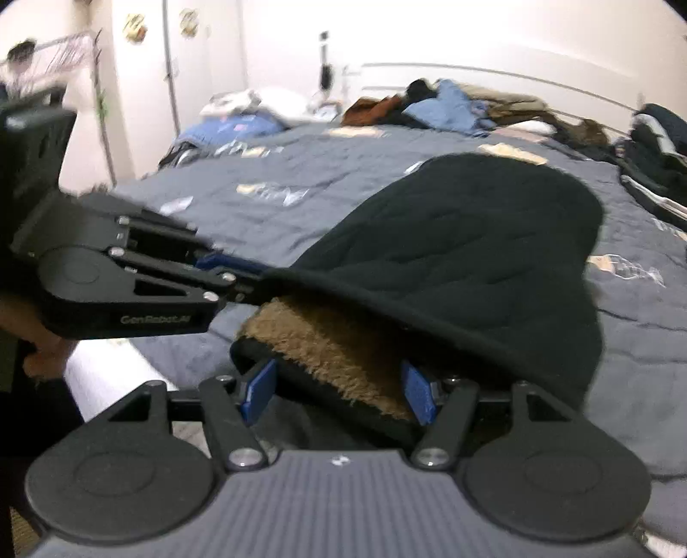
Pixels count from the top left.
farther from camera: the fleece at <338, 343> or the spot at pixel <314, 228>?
The spot at pixel <314, 228>.
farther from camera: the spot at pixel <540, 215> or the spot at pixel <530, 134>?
The spot at pixel <530, 134>.
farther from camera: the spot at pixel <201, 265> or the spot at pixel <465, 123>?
The spot at pixel <465, 123>.
